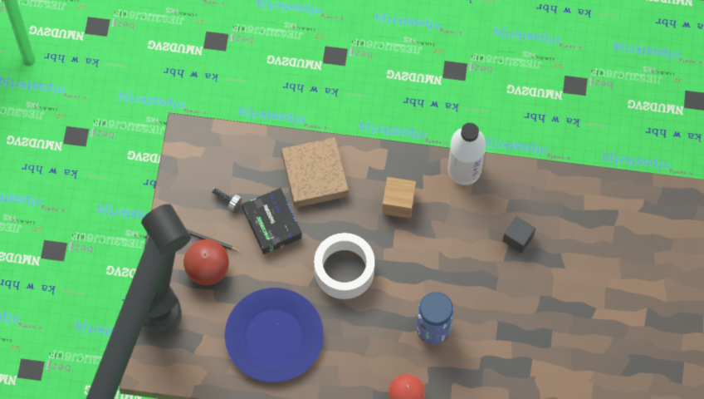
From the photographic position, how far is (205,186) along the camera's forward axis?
12.566 feet

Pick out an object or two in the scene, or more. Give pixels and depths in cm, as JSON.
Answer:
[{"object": "plate", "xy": [274, 334], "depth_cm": 372.9}, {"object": "jar", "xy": [434, 317], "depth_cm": 362.5}]

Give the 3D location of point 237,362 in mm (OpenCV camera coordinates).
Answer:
(-194, 275, 3700)

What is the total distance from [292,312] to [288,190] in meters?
0.224

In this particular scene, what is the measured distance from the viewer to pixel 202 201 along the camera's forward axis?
3820 millimetres

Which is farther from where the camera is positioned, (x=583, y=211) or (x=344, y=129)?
(x=344, y=129)

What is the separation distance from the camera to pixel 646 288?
376.7cm

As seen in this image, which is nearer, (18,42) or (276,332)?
(276,332)

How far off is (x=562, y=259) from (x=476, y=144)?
26.1cm

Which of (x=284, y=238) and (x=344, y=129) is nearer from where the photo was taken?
(x=284, y=238)

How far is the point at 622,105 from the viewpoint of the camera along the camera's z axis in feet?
15.893

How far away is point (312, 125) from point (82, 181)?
1.694 ft

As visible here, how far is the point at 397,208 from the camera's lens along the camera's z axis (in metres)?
3.775

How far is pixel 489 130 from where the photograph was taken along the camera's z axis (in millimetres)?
4821

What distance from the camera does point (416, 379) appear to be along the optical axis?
143.92 inches

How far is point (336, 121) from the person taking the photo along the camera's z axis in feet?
15.836

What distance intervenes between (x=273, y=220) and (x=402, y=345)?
30.9 centimetres

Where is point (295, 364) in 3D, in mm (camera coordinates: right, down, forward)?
(-94, 278, 3703)
